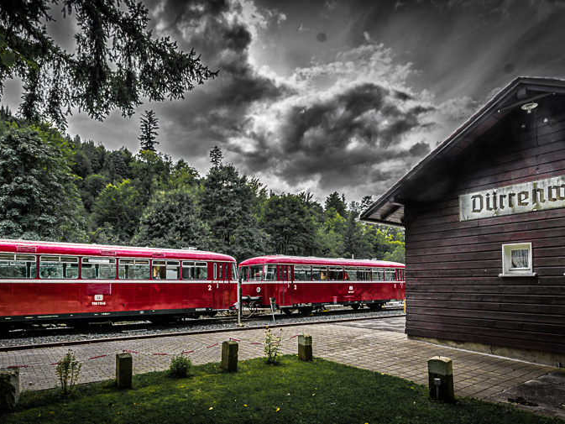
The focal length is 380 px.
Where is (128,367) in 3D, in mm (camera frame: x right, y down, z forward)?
(-2435, 2456, 5807)

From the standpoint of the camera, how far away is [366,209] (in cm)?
1124

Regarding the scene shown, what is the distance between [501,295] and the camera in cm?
915

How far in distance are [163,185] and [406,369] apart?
4226cm

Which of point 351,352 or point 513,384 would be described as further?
point 351,352

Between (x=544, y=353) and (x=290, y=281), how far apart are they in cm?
1167

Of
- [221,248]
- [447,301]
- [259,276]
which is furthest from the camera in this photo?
[221,248]

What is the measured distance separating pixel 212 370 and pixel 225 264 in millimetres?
9818

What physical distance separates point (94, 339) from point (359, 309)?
18396mm

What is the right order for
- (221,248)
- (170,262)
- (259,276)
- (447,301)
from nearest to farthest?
(447,301)
(170,262)
(259,276)
(221,248)

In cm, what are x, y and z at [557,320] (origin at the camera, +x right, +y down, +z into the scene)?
(550, 218, 826)

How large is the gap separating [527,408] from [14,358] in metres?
9.94

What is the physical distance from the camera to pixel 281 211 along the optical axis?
39.5 metres

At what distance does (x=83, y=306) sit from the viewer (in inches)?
489

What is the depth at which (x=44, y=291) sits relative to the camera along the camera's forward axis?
38.1 feet

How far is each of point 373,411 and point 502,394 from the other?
8.43 ft

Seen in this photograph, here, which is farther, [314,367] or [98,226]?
[98,226]

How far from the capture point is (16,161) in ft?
64.2

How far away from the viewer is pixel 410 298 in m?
10.9

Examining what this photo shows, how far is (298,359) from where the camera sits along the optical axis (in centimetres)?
818

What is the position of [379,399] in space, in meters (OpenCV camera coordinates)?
(1.35, 2.67, 5.60)

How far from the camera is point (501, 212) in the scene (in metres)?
9.30

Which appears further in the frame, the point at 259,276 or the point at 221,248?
the point at 221,248
